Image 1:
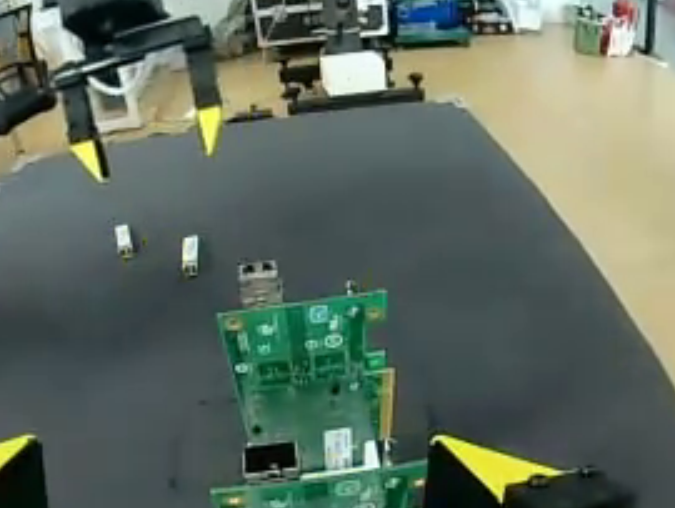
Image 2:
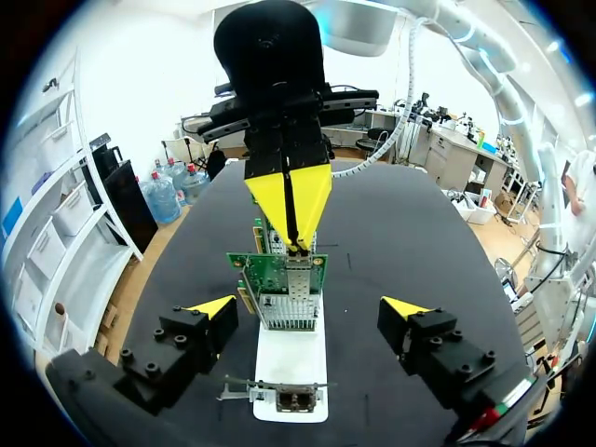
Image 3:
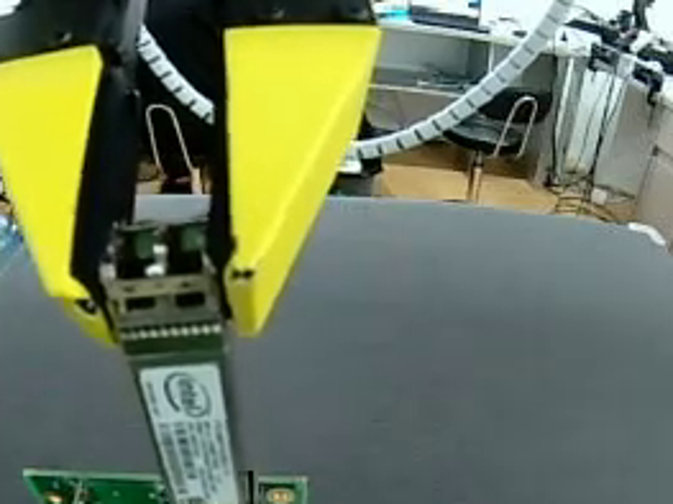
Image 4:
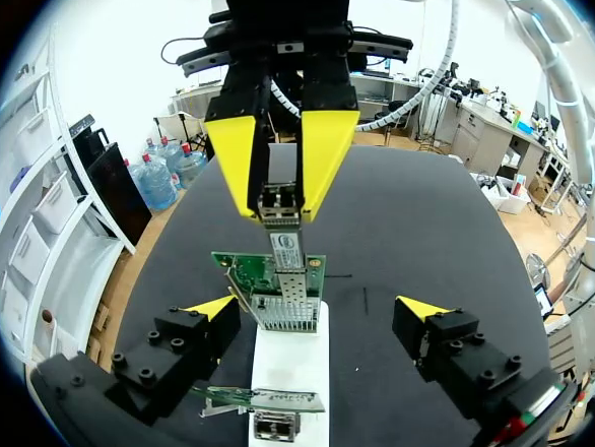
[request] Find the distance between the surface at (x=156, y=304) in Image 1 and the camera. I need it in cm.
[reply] 42.7 cm
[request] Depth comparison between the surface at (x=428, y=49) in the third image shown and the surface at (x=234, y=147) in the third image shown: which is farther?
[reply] the surface at (x=428, y=49) in the third image shown
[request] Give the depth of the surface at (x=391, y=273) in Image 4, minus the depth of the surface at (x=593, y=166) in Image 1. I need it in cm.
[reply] -181.8 cm
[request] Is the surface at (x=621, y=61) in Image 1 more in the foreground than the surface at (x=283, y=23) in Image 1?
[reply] no
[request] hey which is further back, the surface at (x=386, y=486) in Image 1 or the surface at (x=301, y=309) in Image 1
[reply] the surface at (x=301, y=309) in Image 1
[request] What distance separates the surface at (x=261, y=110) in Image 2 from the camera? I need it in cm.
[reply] 11.5 cm
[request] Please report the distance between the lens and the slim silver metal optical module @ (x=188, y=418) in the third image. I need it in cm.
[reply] 8.6 cm
